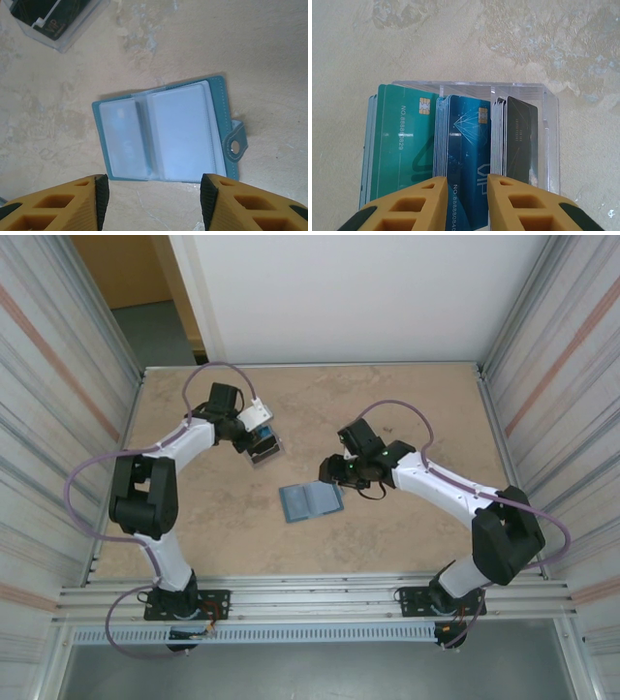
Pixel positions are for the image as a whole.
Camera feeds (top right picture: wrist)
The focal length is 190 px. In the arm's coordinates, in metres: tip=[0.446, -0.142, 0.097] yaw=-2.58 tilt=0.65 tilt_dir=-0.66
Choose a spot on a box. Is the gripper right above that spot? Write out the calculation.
Box: at (550, 135)
Spot straight below the gripper: (476, 173)
Offset right in the picture ≈ 0.053 m
Offset up in the picture ≈ 0.027 m
Picture right, in the arm's axes = (cos(yaw), sin(yaw)) = (cos(-2.58), sin(-2.58)) = (-0.846, -0.533)
Picture up, in the arm's axes = (-sin(yaw), cos(yaw)) = (0.533, -0.846)
Move = offset right × picture right + offset up × picture up = 0.053 × (-0.846, -0.533) + 0.027 × (0.533, -0.846) = (-0.030, -0.051) m
Goal = tip + move = (0.446, -0.142) + (-0.030, -0.051) = (0.416, -0.193) m
Distance to move = √((-0.030)² + (-0.051)²) = 0.059 m
Lined up (within 0.02 m)? 0.059 ≥ 0.02, so no
